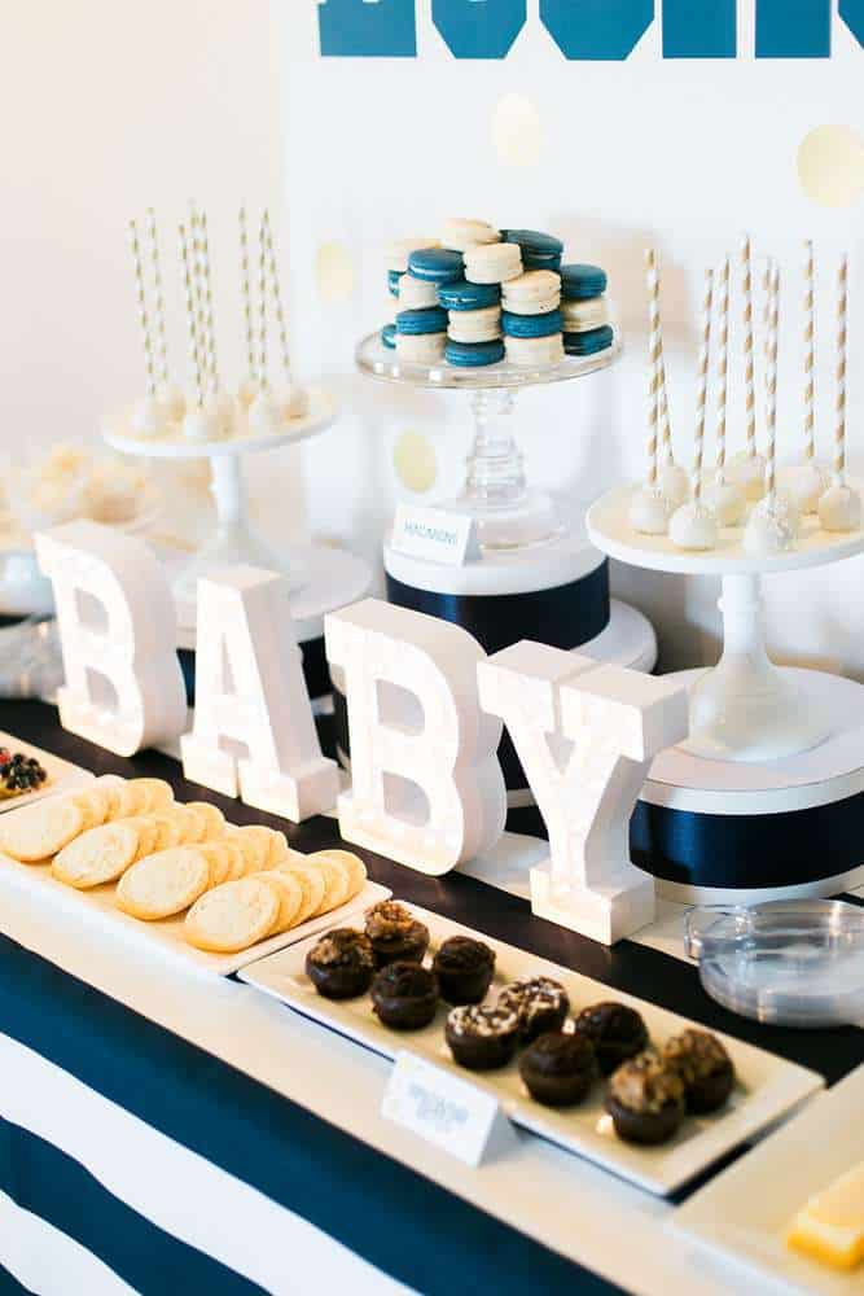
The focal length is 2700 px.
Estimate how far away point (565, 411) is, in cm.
233.7
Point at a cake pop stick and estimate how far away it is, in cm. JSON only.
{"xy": [775, 504], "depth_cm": 191.5}
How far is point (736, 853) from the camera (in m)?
1.96
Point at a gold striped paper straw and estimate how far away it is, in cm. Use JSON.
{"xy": [653, 362], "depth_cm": 198.8}
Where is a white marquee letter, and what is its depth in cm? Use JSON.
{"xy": [584, 774], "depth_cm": 190.7}
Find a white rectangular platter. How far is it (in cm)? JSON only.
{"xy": [588, 1117], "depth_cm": 172.5}
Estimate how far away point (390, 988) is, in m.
1.82
